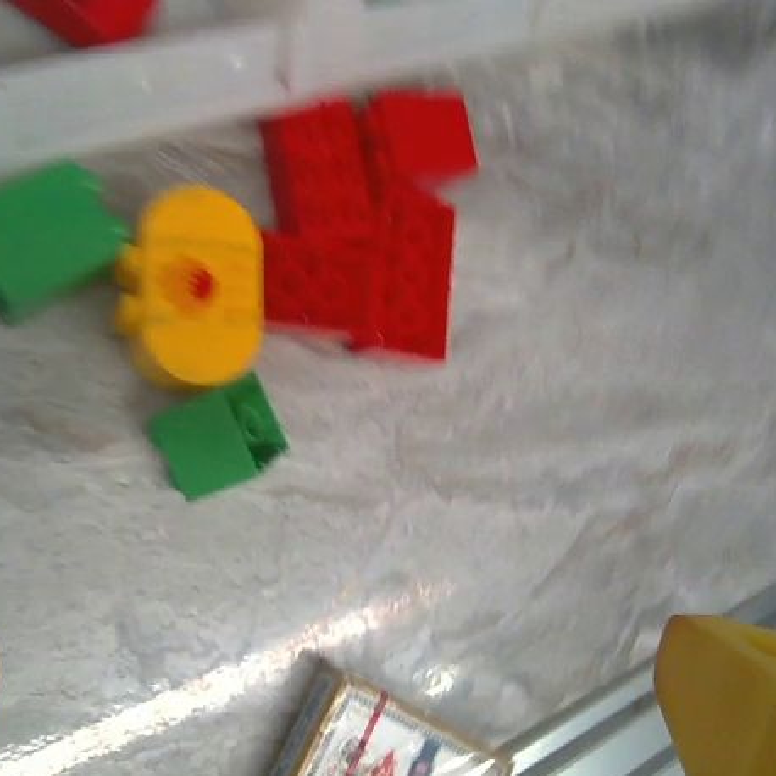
<question>From the camera's view, which way should the gripper move to get away from the loose green brick at [36, 234]: left or right?</question>
<answer>right</answer>
<question>If this photo were flipped horizontally, which side of the card at [382, 768] would the small green brick at [216, 437] appear on, left or right?</question>
<answer>right</answer>
<question>If this image were a map with north pointing down, which of the loose green brick at [36, 234] or the card at [382, 768] would lie further north?</question>
<answer>the card</answer>
<question>Excluding the object nearer the right edge of the view, which one remains, the card at [382, 768] or the small green brick at [216, 437]?</question>
<answer>the small green brick</answer>
